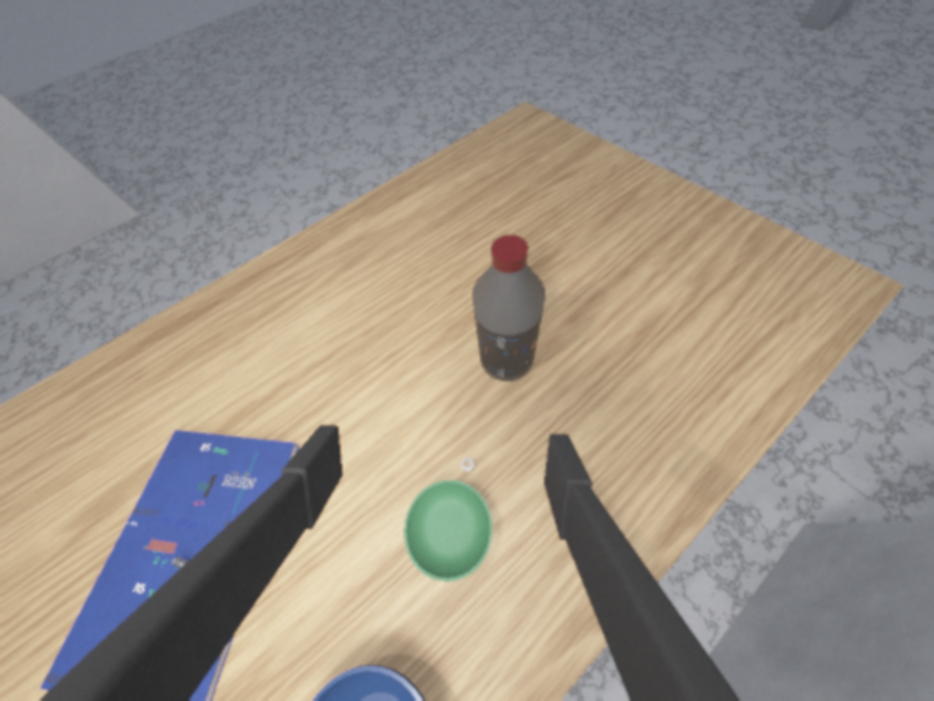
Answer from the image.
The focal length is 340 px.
Along the tool axis, the bowl at (447, 530) sits beyond the tool tip by 14.6 cm.
To line up on the book, the camera view shows the gripper should go down.
The left/right displacement of the book relative to the tool tip is 31.1 cm left.
From the current fingertip position, the bottle is reached by moving 4.3 cm right, 3.2 cm up and 16.7 cm forward.
The along-axis distance from the fingertips to the book works out to 15.5 cm.
